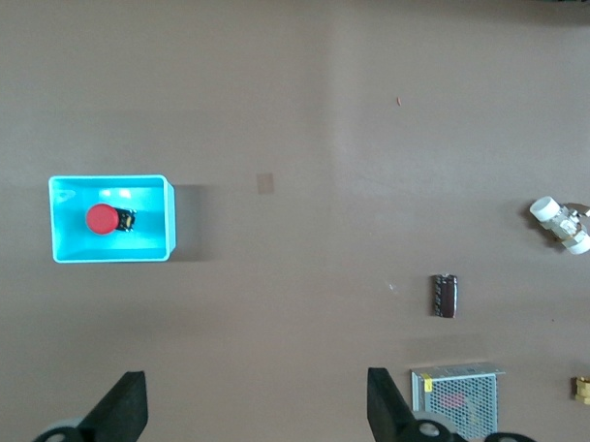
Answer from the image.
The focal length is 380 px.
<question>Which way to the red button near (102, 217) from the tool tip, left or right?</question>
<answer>left</answer>
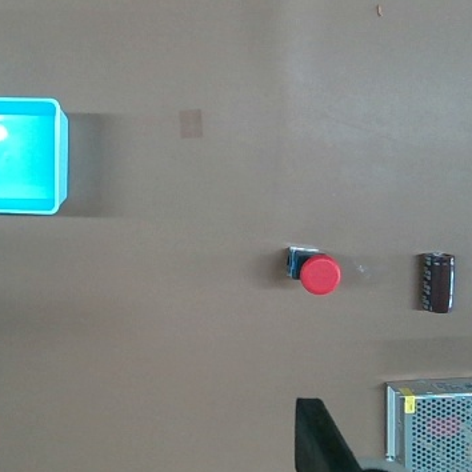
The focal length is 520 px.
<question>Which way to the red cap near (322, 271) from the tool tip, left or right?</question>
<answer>right</answer>
